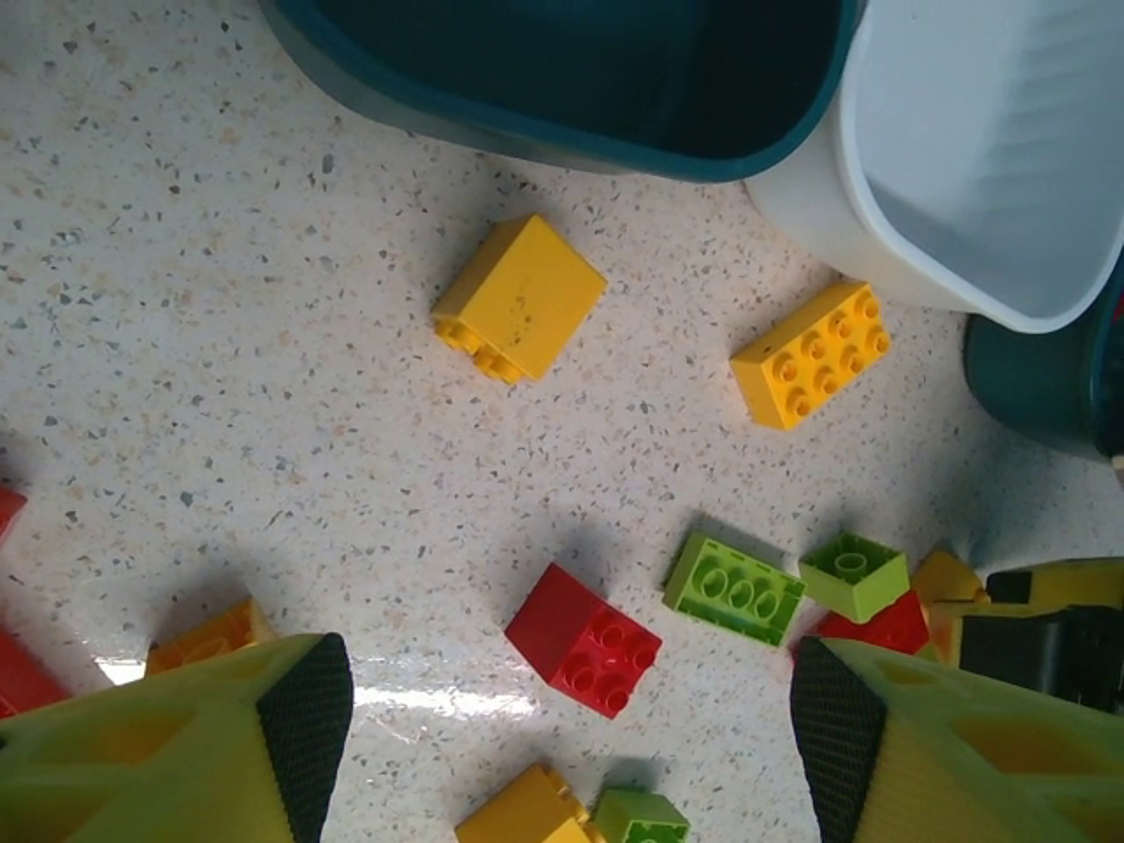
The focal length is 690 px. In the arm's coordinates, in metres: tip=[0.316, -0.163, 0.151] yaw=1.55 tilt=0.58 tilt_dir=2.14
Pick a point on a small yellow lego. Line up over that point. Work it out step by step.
Small yellow lego: pixel (524, 290)
Spot straight below the gripper: (361, 466)
Gap right in the picture: about 0.042 m
Gap up in the picture: about 0.055 m
Picture right, in the arm's axes = (cos(yaw), sin(yaw)) = (cos(1.55), sin(1.55)) = (0.021, 1.000)
Picture up, in the arm's axes = (-sin(yaw), cos(yaw)) = (-1.000, 0.021)
Move = gap right * picture right + gap up * picture up = 0.042 * (0.021, 1.000) + 0.055 * (-1.000, 0.021) = (-0.054, 0.043) m
Goal = tip + move = (0.316, -0.163) + (-0.054, 0.043) = (0.262, -0.120) m
Length of the move = sqrt((-0.054)^2 + 0.043^2) = 0.069 m
Lined up before moving (within 0.02 m)? 0.069 >= 0.02, so no
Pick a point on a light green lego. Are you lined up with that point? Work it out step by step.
Light green lego: pixel (629, 815)
Spot straight below the gripper: (361, 466)
Gap right in the picture: about 0.089 m
Gap up in the picture: about -0.144 m
Picture right, in the arm's axes = (cos(yaw), sin(yaw)) = (cos(1.55), sin(1.55)) = (0.021, 1.000)
Picture up, in the arm's axes = (-sin(yaw), cos(yaw)) = (-1.000, 0.021)
Move = gap right * picture right + gap up * picture up = 0.089 * (0.021, 1.000) + (-0.144) * (-1.000, 0.021) = (0.146, 0.086) m
Goal = tip + move = (0.316, -0.163) + (0.146, 0.086) = (0.462, -0.077) m
Length of the move = sqrt(0.146^2 + 0.086^2) = 0.169 m
Lined up (within 0.02 m)? 0.169 >= 0.02, so no
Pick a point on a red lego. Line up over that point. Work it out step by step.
Red lego: pixel (590, 654)
Spot straight below the gripper: (361, 466)
Gap right in the picture: about 0.061 m
Gap up in the picture: about -0.061 m
Picture right, in the arm's axes = (cos(yaw), sin(yaw)) = (cos(1.55), sin(1.55)) = (0.021, 1.000)
Picture up, in the arm's axes = (-sin(yaw), cos(yaw)) = (-1.000, 0.021)
Move = gap right * picture right + gap up * picture up = 0.061 * (0.021, 1.000) + (-0.061) * (-1.000, 0.021) = (0.062, 0.060) m
Goal = tip + move = (0.316, -0.163) + (0.062, 0.060) = (0.378, -0.103) m
Length of the move = sqrt(0.062^2 + 0.060^2) = 0.086 m
Lined up before moving (within 0.02 m)? 0.086 >= 0.02, so no
